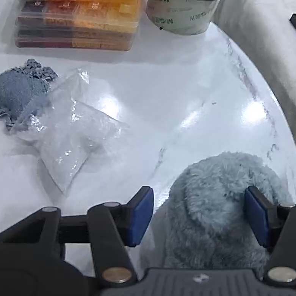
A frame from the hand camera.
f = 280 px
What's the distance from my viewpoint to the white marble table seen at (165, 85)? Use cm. I'd say 27.2 centimeters.
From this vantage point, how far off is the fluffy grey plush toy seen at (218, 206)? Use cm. The depth is 13.8 centimeters.
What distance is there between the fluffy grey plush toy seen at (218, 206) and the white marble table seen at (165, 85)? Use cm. Around 16.3 centimeters, point to point.
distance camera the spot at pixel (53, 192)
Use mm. Its depth is about 204 millimeters.
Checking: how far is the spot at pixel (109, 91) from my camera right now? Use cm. Somewhere near 25.8 centimeters.
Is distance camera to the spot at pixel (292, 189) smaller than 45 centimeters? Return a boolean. true
